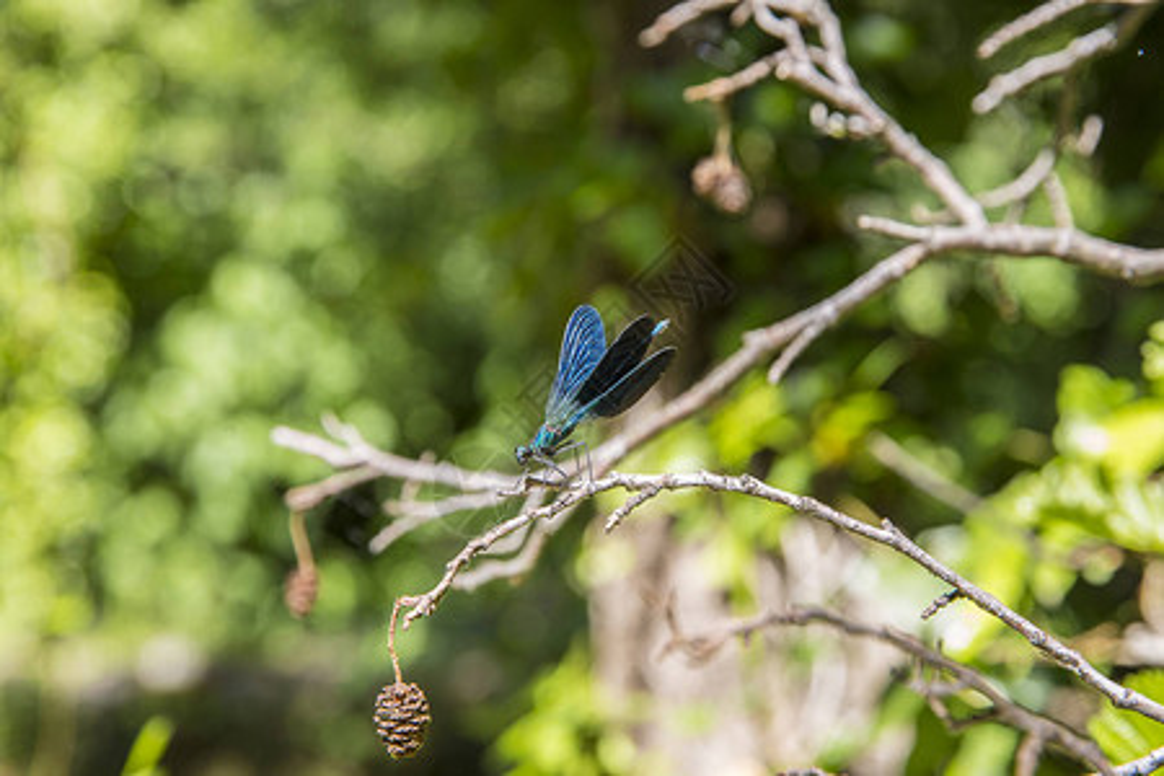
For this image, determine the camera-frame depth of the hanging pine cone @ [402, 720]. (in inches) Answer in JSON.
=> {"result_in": 14.8}
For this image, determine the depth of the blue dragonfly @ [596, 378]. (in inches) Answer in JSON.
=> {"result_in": 15.2}
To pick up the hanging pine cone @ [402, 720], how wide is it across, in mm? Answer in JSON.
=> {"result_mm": 13}
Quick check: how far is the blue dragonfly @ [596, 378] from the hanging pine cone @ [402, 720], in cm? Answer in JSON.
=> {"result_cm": 9.0}
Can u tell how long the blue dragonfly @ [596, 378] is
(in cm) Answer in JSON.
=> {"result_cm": 4.6}
